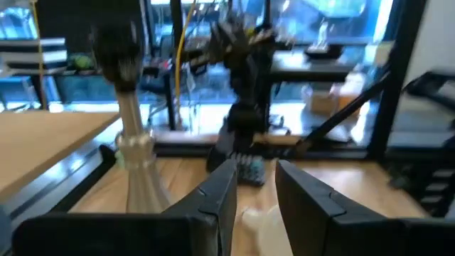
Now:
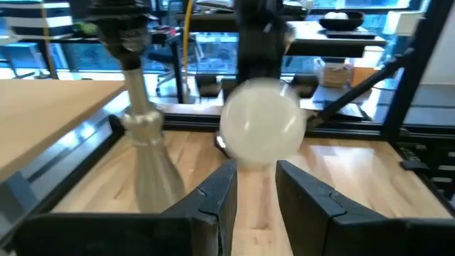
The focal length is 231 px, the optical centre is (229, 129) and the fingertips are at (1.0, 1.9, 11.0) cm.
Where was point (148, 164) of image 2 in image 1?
[140, 186]
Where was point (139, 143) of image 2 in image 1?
[131, 166]
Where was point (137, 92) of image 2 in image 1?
[131, 114]
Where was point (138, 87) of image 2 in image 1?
[132, 109]
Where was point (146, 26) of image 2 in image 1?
[141, 57]
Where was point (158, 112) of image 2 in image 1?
[150, 137]
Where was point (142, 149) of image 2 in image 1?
[134, 172]
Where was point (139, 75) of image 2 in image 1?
[134, 98]
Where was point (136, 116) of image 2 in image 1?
[129, 140]
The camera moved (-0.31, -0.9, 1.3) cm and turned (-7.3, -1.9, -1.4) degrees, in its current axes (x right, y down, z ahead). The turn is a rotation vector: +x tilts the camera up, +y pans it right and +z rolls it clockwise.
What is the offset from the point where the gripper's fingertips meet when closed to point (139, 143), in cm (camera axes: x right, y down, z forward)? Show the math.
Match in image 1: (131, 166)
Lens distortion: small
With the camera's turn undone = (131, 166) rotated by (7.3, 1.9, 1.4) degrees = (140, 134)
Shift in y = 134 - 143 = -9 px, too small to triangulate
Estimated depth ~ 22.9 cm
Right of the camera = (x - centre x) * depth / focal length = (139 - 229) * 22.9 / 231 = -8.9 cm
Down from the camera = (y - centre y) * depth / focal length = (143 - 129) * 22.9 / 231 = 1.4 cm
Offset = (right, down, depth) - fingertips = (-8.9, 1.4, 22.9) - (1.0, 1.9, 11.0) = (-9.9, -0.5, 11.9) cm
Is that point where the fingertips would close? no
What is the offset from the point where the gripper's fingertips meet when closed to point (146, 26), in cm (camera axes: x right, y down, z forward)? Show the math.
Match in image 1: (141, 57)
Lens distortion: small
With the camera's turn undone = (141, 57) rotated by (7.3, 1.9, 1.4) degrees = (148, 22)
Shift in y = 22 - 26 = -4 px, too small to triangulate
Estimated depth ~ 18.8 cm
Right of the camera = (x - centre x) * depth / focal length = (146 - 229) * 18.8 / 231 = -6.8 cm
Down from the camera = (y - centre y) * depth / focal length = (26 - 129) * 18.8 / 231 = -8.4 cm
Offset = (right, down, depth) - fingertips = (-6.8, -8.4, 18.8) - (1.0, 1.9, 11.0) = (-7.8, -10.3, 7.8) cm
Is that point where the fingertips would close? no
